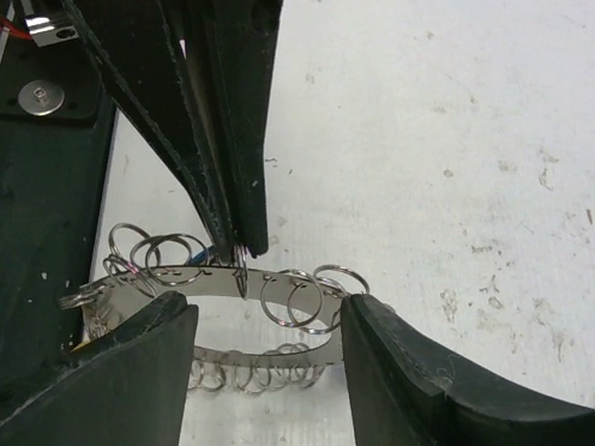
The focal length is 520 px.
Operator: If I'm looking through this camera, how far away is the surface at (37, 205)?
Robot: The camera is separated from the surface at (37, 205) by 12.7 in.
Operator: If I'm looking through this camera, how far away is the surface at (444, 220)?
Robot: The camera is separated from the surface at (444, 220) by 14.5 in.
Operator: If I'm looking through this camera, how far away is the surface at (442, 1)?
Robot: The camera is separated from the surface at (442, 1) by 18.6 in.
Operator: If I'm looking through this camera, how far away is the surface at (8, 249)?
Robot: The camera is separated from the surface at (8, 249) by 12.1 in.
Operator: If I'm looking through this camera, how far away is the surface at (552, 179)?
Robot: The camera is separated from the surface at (552, 179) by 15.8 in.
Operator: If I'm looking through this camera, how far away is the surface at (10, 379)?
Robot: The camera is separated from the surface at (10, 379) by 10.9 in.
